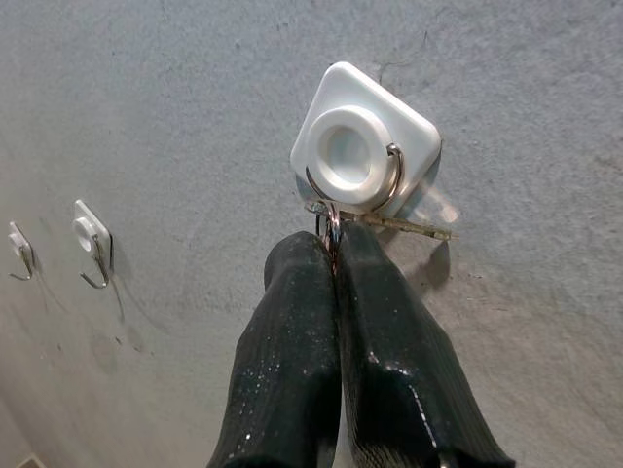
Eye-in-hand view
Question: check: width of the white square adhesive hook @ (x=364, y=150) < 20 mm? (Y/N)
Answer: N

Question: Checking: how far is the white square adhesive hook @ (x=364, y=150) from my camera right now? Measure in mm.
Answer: Somewhere near 119 mm.

